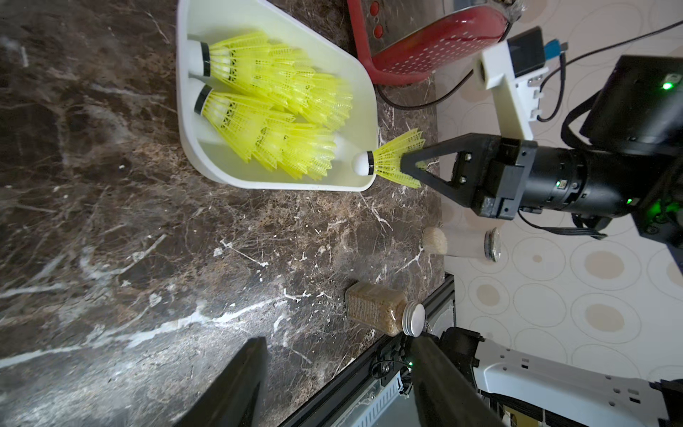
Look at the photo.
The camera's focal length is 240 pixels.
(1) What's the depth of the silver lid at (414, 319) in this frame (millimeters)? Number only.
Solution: 321
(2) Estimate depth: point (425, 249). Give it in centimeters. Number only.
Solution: 59.8
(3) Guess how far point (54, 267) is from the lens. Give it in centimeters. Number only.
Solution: 17.1
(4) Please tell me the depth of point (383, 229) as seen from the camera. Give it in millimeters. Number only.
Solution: 474
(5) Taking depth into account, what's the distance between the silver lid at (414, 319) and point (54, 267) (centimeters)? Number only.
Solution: 35.5
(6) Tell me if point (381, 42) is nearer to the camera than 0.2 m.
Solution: No.
